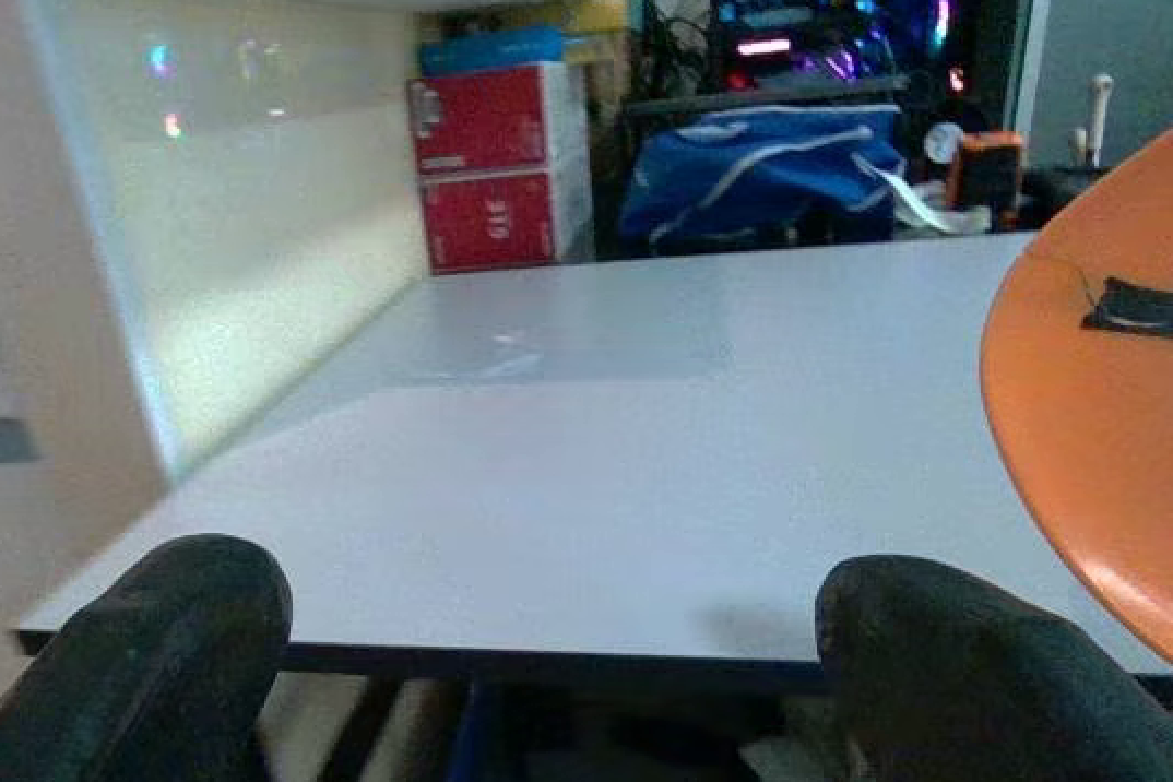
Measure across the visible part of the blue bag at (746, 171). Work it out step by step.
Real size ≈ 29.2 cm
Endpoints: (629, 185), (898, 155)
Size in the image = sqrt((898 - 629)^2 + (185 - 155)^2) = 271 px
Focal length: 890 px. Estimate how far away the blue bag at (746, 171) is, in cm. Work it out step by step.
Depth = focal length * real size / size in the image = 890 * 29.2 / 271 = 95.9 cm
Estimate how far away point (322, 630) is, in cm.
35.6
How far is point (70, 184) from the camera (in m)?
0.47
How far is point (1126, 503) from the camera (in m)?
0.24
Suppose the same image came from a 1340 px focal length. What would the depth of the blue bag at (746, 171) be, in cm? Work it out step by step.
Depth = focal length * real size / size in the image = 1340 * 29.2 / 271 = 144.4 cm
